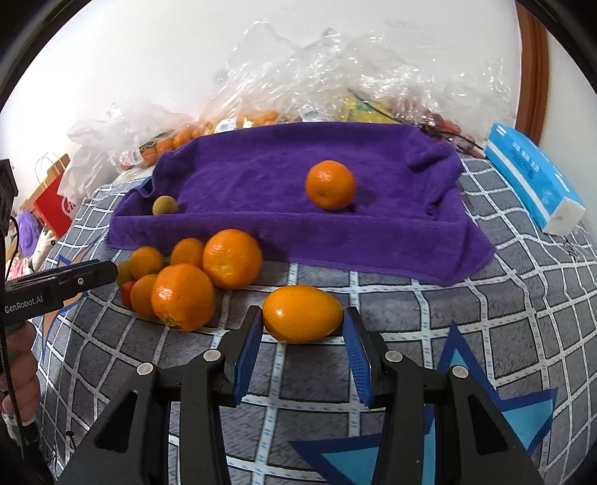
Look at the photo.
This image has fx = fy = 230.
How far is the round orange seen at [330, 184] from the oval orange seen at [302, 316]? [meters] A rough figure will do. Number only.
0.11
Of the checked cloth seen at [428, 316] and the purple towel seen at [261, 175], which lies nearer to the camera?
checked cloth
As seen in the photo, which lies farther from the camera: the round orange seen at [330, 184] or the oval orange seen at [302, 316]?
round orange
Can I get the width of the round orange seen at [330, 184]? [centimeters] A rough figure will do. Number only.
4
